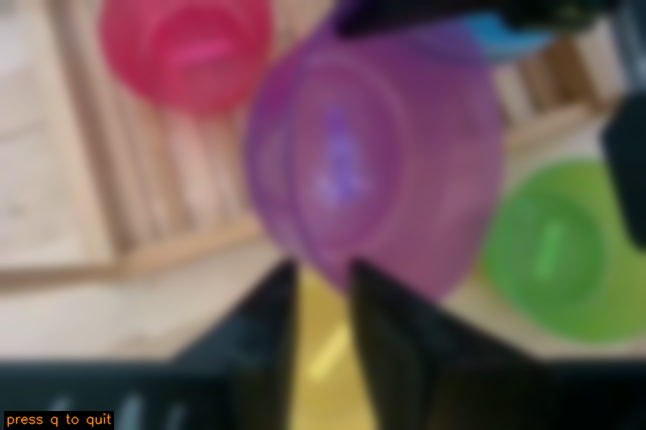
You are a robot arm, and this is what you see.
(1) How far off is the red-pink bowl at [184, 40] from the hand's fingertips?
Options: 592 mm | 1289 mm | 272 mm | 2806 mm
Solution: 272 mm
